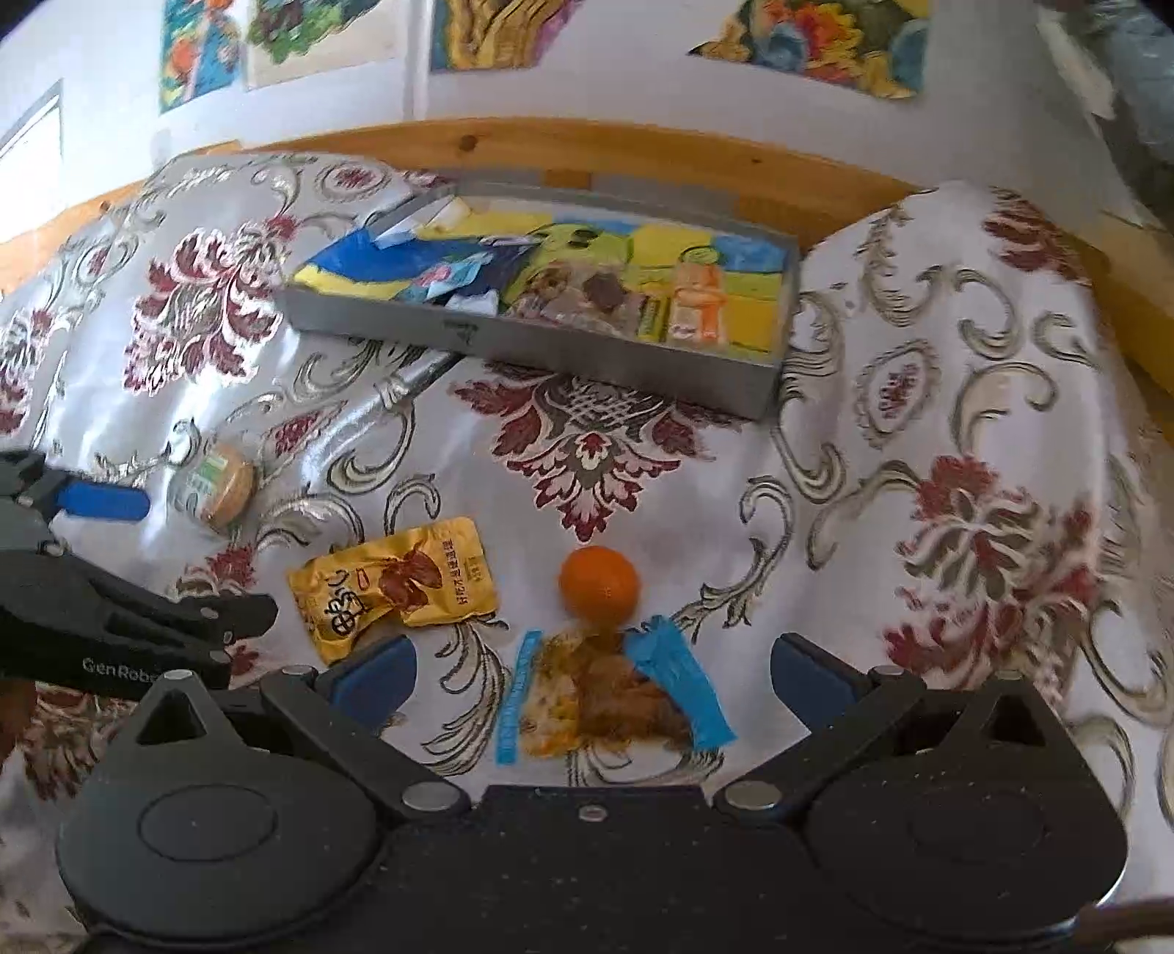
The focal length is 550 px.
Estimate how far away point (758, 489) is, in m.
0.26
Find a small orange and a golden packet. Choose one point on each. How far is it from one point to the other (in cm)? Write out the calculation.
Small orange: at (596, 581), depth ≈ 24.3 cm
Golden packet: at (425, 574), depth ≈ 25.9 cm
Difference across the image ≈ 8.3 cm
Depth difference = 25.9 - 24.3 = 1.6 cm
Total distance = √(difference across the image² + depth difference²) = √(8.3² + 1.6²) = 8.5 cm
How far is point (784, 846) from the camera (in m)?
0.05
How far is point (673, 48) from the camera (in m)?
0.41
